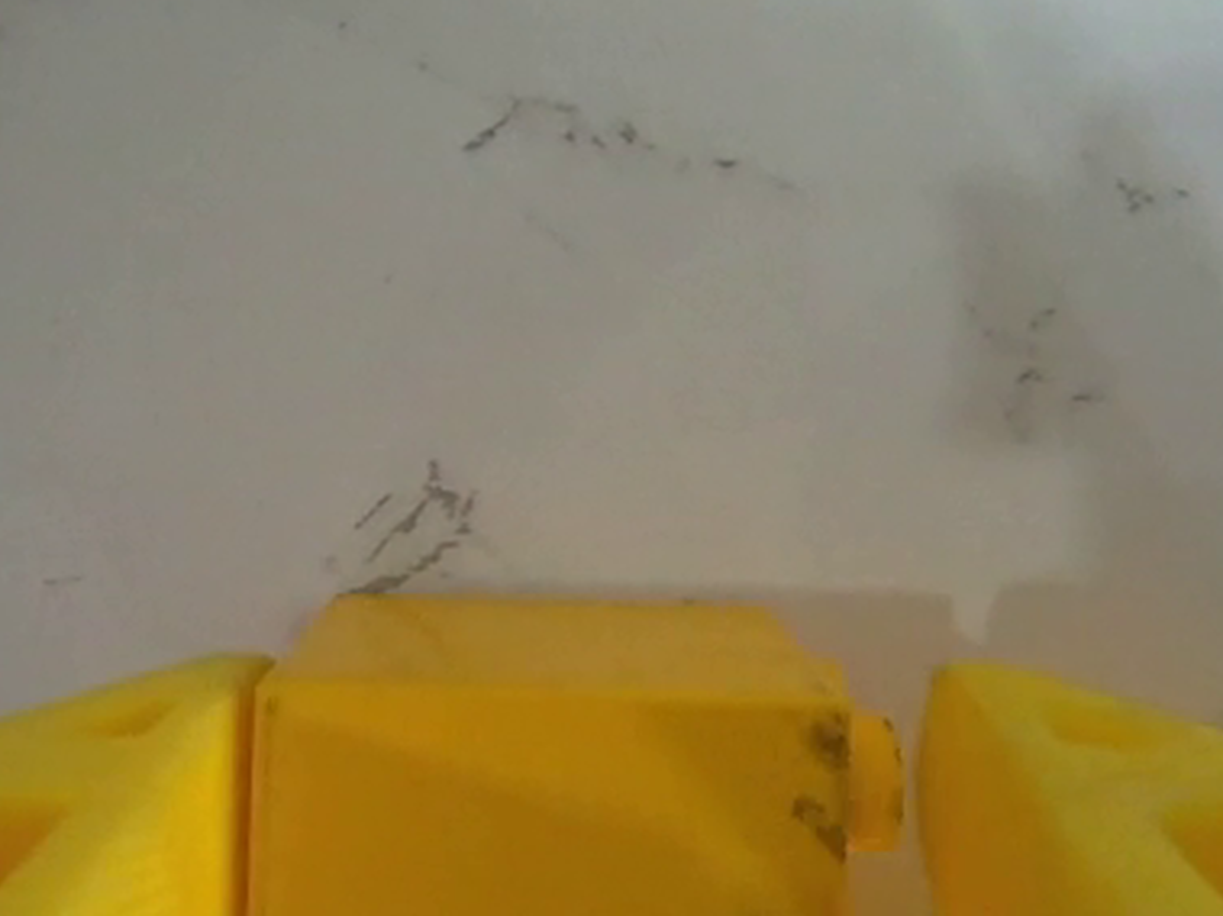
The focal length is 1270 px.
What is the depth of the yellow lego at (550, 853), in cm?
8.3
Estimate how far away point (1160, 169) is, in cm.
11.6
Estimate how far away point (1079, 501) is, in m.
0.115
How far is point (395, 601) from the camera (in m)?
0.110
